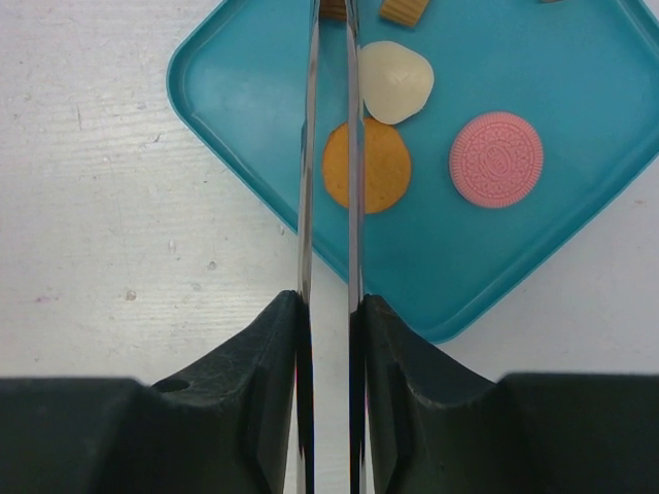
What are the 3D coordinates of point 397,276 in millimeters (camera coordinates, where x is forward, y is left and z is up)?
(224, -34, -15)

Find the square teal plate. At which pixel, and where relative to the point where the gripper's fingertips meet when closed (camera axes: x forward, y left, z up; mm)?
[512,247], offset (74, -93, 18)

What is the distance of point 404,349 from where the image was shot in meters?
0.09

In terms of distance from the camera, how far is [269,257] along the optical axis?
0.22m

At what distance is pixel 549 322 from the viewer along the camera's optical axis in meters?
0.23

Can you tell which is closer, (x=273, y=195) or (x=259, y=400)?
(x=259, y=400)

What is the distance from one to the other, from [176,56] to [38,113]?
70 millimetres

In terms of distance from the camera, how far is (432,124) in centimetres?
21.0

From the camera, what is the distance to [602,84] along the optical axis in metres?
0.21

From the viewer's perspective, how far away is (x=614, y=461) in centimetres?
2.9

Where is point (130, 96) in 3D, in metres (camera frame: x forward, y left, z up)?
(0.204, 0.091, 0.069)

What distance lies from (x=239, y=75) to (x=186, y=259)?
9.1cm

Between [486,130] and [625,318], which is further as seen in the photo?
[625,318]

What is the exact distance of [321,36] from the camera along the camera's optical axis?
0.659 feet

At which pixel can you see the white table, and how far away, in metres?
(59,154), 0.208 metres

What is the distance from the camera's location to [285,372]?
0.11 meters

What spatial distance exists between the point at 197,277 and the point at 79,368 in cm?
7.9

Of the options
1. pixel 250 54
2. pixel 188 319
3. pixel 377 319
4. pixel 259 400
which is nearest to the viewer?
pixel 259 400

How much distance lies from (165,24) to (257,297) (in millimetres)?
133
